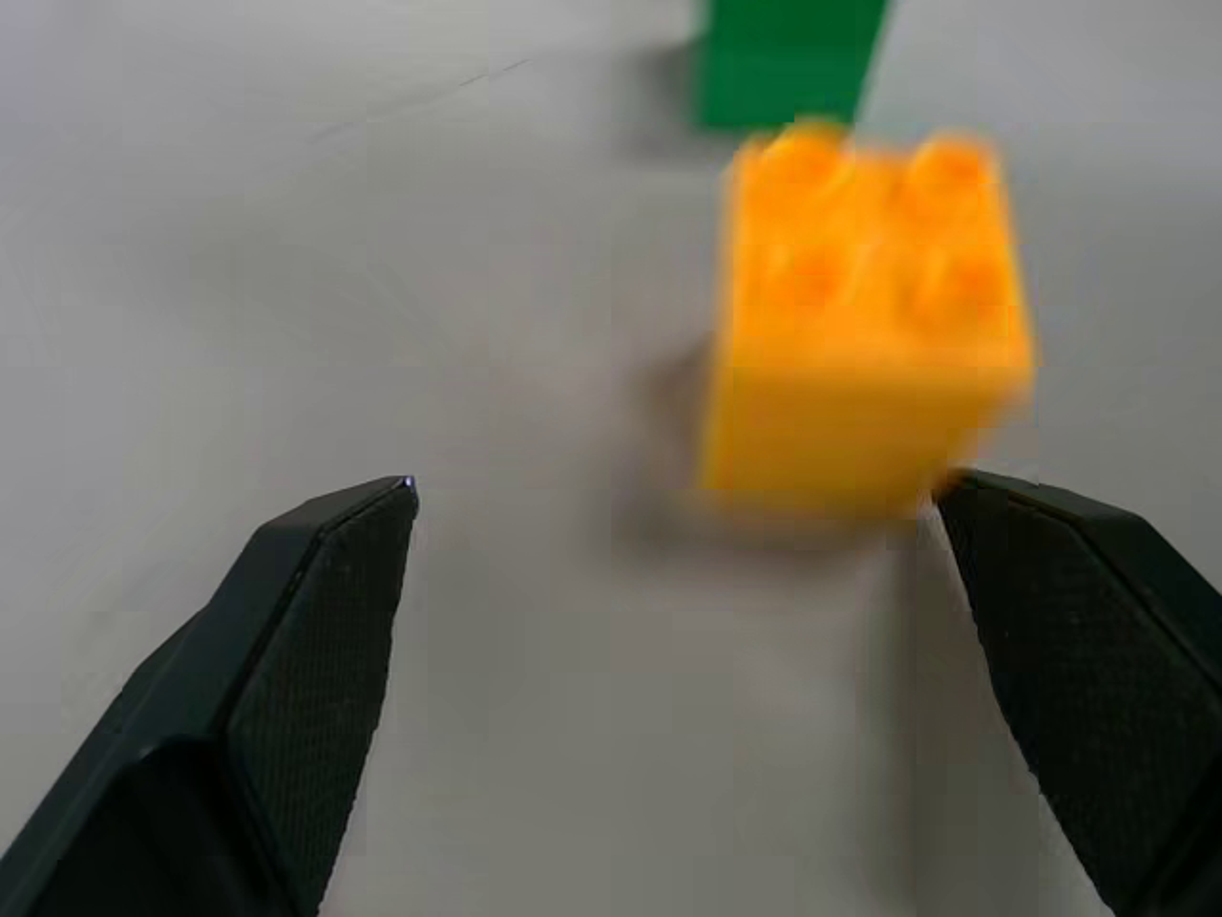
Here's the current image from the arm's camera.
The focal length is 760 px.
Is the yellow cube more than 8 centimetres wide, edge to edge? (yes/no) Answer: No.
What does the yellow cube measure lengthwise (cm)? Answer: 4.7 centimetres end to end.
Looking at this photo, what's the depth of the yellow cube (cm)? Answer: Close to 8.1 centimetres.
